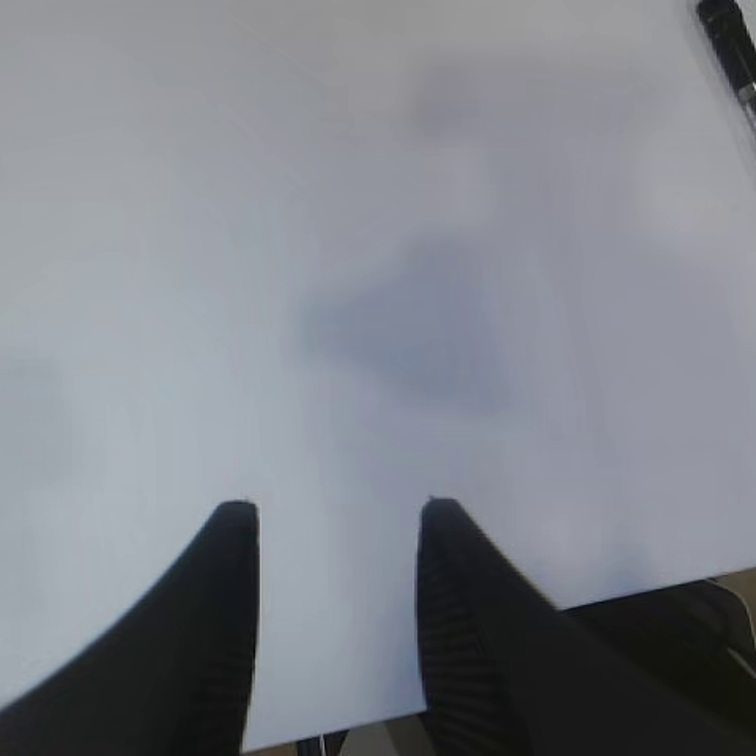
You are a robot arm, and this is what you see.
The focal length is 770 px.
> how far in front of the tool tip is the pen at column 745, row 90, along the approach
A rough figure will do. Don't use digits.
Twenty-five centimetres
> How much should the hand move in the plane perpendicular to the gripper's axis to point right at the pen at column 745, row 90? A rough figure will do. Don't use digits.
Eighteen centimetres right, then six centimetres up
